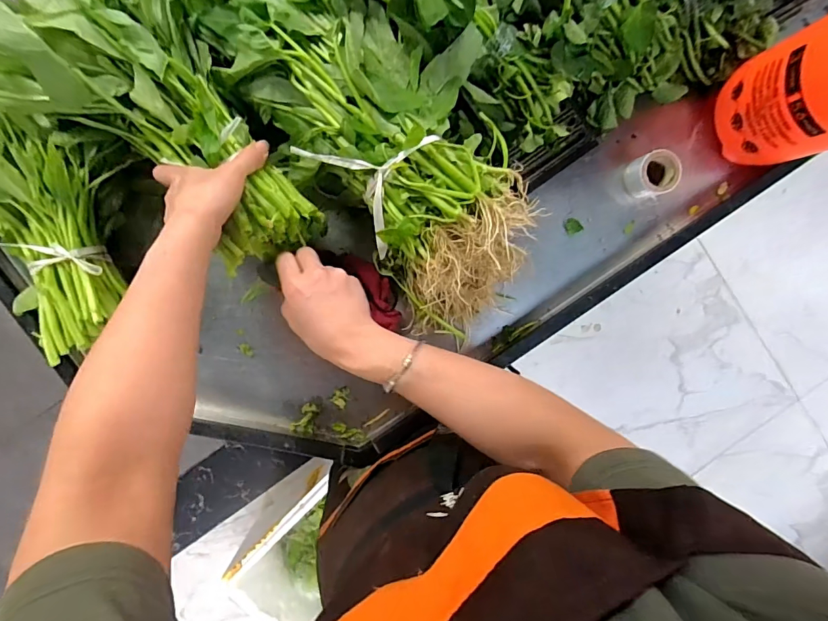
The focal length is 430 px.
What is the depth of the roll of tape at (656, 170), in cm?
57.3
